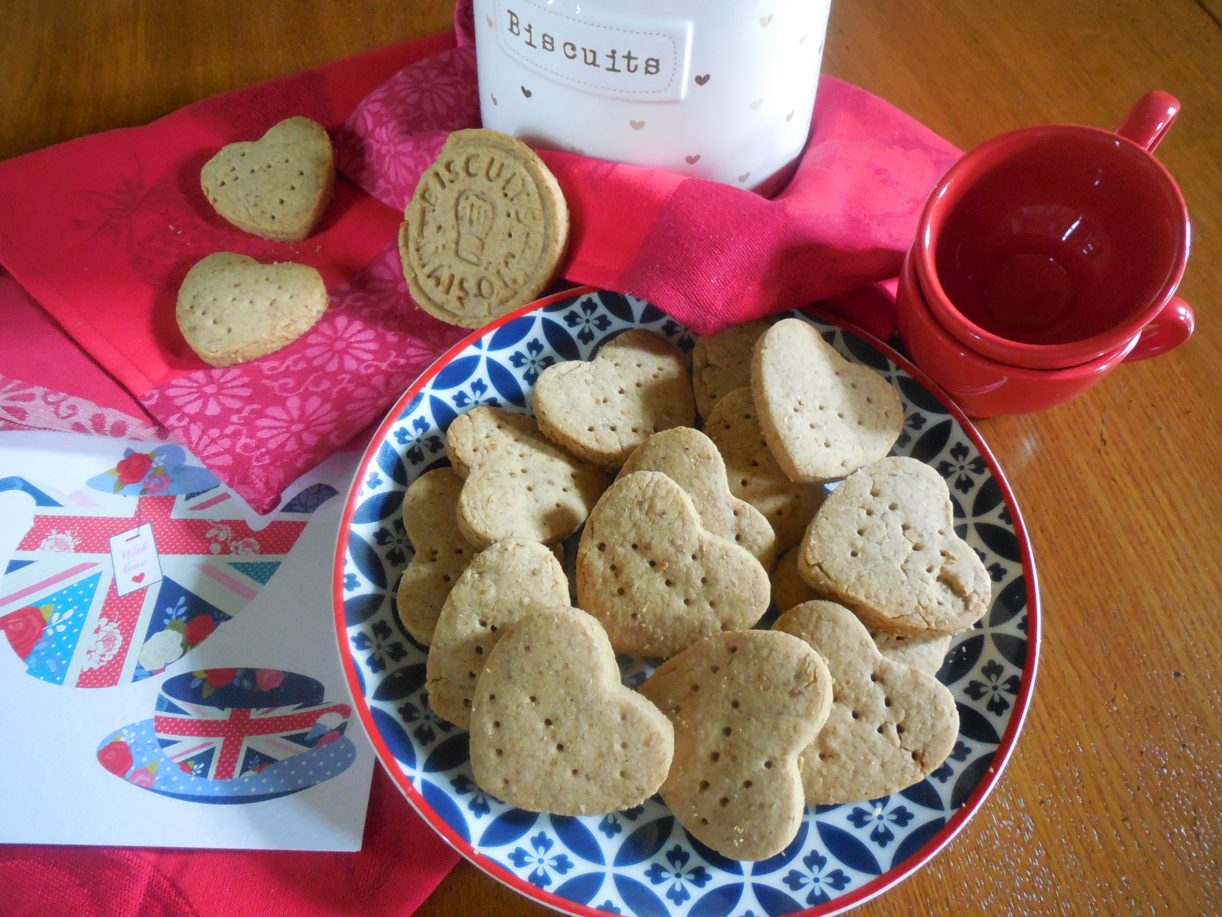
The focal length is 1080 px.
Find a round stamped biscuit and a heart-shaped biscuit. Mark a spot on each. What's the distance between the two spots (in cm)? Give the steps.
Round stamped biscuit: pixel (482, 229), depth ≈ 32.4 cm
Heart-shaped biscuit: pixel (742, 736), depth ≈ 25.1 cm
Difference in the image plane ≈ 15.0 cm
Depth difference = 32.4 - 25.1 = 7.3 cm
Distance = √(difference in the image plane² + depth difference²) = √(15.0² + 7.3²) = 16.7 cm
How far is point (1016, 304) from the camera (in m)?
0.327
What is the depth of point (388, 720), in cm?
26.8
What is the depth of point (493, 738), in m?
0.255
